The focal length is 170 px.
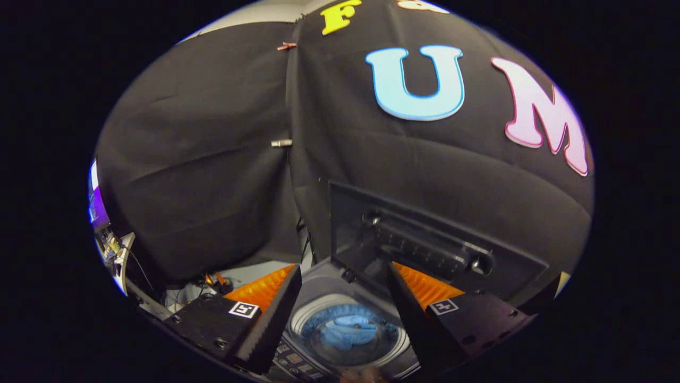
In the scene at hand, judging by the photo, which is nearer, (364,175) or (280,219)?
(364,175)

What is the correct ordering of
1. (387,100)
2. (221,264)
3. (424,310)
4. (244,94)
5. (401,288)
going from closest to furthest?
(424,310) < (401,288) < (387,100) < (244,94) < (221,264)

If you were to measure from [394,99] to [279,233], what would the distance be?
1017mm

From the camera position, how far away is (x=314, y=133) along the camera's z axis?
0.726 metres

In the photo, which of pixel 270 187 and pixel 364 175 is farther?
pixel 270 187

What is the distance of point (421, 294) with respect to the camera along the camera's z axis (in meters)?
0.088

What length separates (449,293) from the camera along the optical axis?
0.082 meters

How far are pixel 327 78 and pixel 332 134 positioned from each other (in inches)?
11.21

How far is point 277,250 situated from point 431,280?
1.141 metres

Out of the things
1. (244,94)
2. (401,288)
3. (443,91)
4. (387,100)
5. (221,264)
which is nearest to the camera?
(401,288)

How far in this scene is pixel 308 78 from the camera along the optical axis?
0.604m

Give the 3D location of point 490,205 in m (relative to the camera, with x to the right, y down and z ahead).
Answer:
(0.397, 0.021, 0.350)

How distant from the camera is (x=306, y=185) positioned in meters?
0.903

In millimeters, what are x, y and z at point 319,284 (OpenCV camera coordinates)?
(-53, 202, 316)

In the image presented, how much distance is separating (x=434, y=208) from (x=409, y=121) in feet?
1.016

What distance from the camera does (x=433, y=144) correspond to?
16.29 inches

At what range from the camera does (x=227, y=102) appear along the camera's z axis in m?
0.543

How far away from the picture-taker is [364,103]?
1.645 ft

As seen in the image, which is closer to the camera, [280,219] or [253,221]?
[253,221]

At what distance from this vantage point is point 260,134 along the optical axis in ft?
2.382

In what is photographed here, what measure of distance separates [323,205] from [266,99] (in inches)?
27.54

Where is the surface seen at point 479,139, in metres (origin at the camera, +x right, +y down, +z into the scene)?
(0.339, -0.172, 0.313)

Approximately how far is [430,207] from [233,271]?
1255 millimetres
